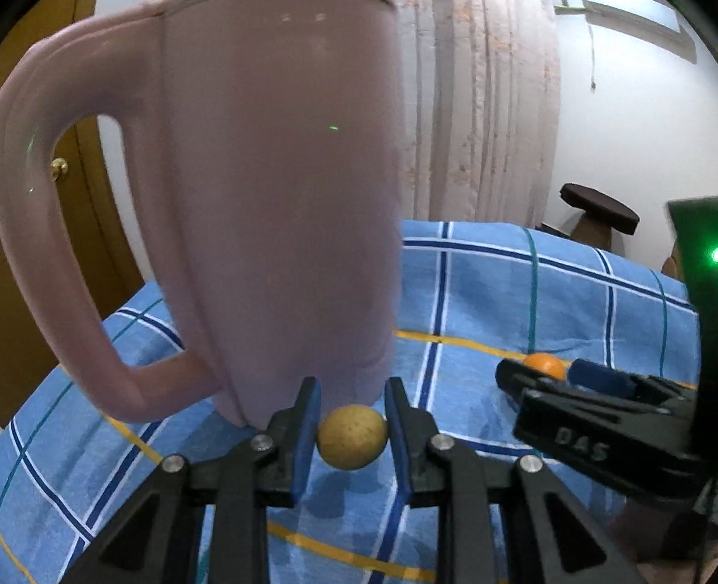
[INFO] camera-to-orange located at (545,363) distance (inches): 6.0
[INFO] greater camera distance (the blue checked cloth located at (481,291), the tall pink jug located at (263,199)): blue checked cloth
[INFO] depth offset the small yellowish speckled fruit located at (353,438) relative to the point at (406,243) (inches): -5.9
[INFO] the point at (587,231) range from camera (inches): 57.6
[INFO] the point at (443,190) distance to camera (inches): 45.3
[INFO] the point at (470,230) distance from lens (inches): 9.3
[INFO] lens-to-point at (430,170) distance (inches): 43.2
